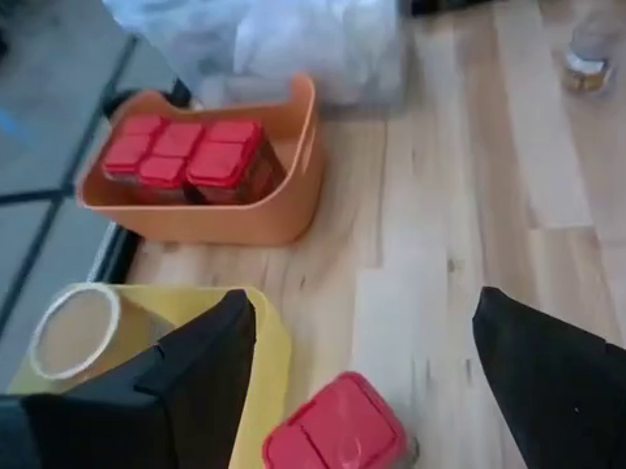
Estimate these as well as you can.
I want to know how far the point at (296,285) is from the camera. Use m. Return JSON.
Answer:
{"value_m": 0.353}
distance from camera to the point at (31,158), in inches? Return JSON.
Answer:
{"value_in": 88.7}
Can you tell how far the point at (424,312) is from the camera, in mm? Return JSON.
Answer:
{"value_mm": 308}
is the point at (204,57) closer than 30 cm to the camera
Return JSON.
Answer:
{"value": false}
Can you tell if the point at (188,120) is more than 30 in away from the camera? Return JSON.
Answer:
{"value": false}
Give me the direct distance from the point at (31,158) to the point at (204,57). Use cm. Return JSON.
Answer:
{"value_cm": 230.6}
